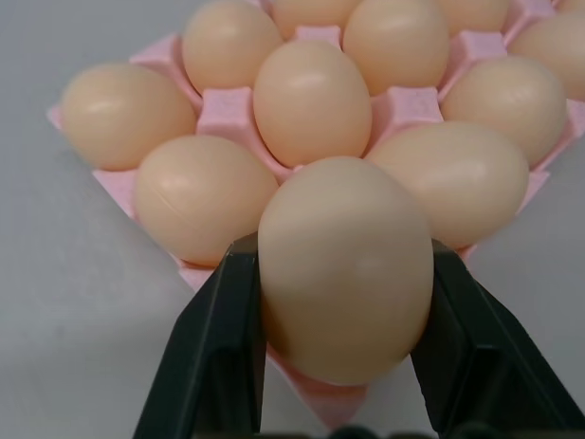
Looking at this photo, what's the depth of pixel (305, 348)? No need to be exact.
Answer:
Around 0.07 m.
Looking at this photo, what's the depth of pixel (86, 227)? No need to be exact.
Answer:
Somewhere near 0.14 m.
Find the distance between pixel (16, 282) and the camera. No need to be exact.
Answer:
Close to 0.12 m.
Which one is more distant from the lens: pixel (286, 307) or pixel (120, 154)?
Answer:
Pixel (120, 154), I'd say.
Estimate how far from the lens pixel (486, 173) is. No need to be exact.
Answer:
Pixel (486, 173) sits about 0.09 m away.
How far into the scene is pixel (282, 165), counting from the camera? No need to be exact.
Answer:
I'd estimate 0.12 m.
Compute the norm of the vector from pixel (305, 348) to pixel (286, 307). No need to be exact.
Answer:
Close to 0.01 m.
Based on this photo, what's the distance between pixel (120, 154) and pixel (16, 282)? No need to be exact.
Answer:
My estimate is 0.06 m.
